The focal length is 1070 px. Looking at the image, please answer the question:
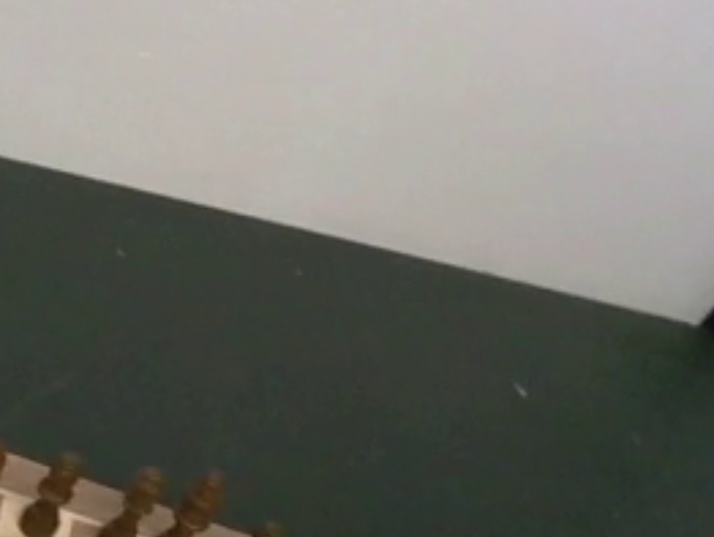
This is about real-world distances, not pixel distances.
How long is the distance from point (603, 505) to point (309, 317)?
22.4cm

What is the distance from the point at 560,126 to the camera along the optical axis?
863mm

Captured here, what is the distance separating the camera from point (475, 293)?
852 millimetres

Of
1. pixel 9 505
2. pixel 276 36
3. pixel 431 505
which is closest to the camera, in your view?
pixel 9 505

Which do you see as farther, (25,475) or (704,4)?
(704,4)

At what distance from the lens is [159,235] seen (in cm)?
69.4

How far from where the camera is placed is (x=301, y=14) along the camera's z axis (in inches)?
28.55

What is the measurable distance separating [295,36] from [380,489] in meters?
0.313

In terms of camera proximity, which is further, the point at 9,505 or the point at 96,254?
the point at 96,254

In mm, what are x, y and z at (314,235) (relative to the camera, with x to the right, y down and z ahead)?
(-32, -23, 799)

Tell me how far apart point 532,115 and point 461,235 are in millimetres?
113

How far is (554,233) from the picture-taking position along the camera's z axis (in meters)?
0.936

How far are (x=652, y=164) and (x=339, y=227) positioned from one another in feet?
0.875

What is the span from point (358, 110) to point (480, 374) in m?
0.207

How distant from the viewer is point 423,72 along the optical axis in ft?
2.583

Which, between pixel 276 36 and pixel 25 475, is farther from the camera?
pixel 276 36

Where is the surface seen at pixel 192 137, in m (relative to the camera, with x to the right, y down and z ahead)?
(-0.116, -0.091, 0.754)

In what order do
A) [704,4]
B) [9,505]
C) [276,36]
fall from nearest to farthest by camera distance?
[9,505]
[276,36]
[704,4]

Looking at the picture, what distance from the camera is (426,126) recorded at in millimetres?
818

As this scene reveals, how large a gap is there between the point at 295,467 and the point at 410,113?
32.6cm

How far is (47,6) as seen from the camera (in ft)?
2.162

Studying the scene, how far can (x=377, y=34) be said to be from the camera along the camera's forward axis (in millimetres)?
755

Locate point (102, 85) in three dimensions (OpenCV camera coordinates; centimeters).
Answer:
(-16.7, -12.0, 70.4)
